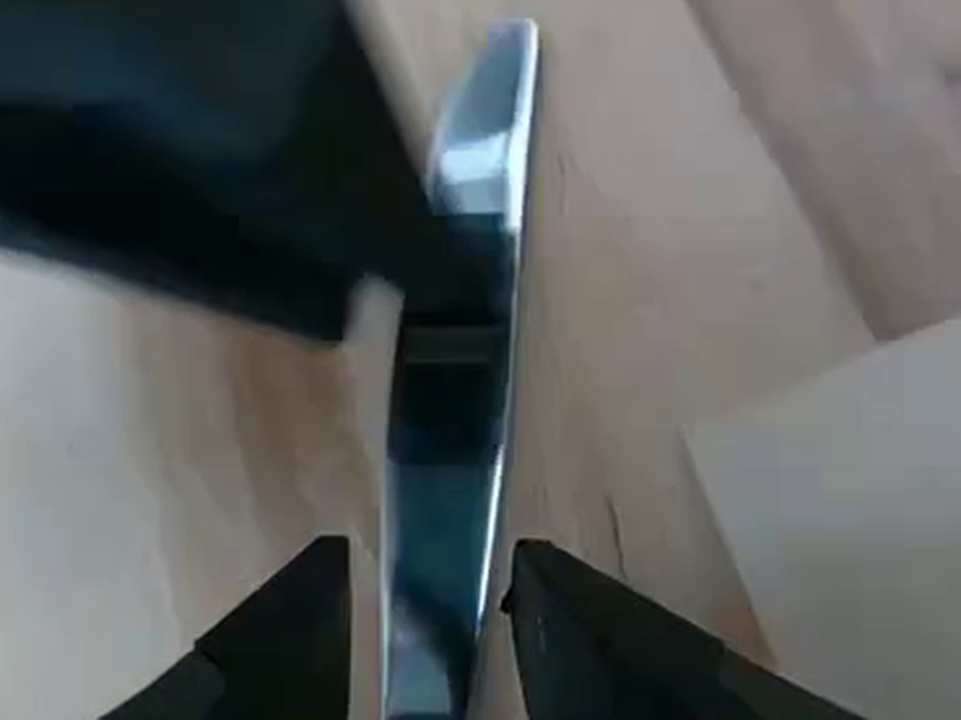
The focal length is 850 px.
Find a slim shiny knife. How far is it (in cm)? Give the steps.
Location: (453, 365)
Edges: (389, 456), (503, 465)
Span in the image = sqrt((503 - 389)**2 + (465 - 456)**2) = 114 px
True span ~ 1.7 cm
Depth = focal length * true span / span in the image = 850 * 1.7 / 114 = 12.7 cm
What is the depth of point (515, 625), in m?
0.105
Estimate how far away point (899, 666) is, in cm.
9.3
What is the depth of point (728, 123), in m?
0.113
